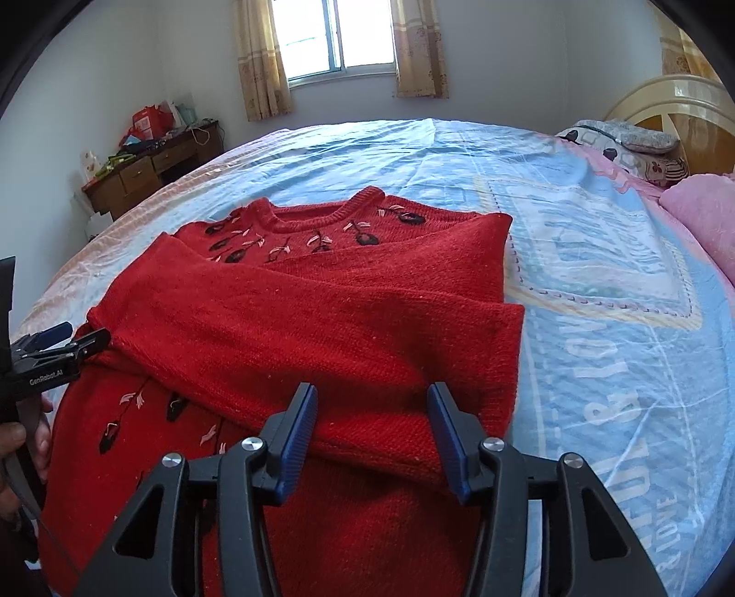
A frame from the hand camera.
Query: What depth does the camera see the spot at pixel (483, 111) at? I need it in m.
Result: about 1.431 m
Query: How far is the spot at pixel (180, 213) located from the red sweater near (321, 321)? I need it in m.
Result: about 0.464 m
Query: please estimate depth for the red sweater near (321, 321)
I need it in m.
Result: about 0.149 m
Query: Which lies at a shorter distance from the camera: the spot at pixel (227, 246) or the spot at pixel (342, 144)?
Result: the spot at pixel (227, 246)
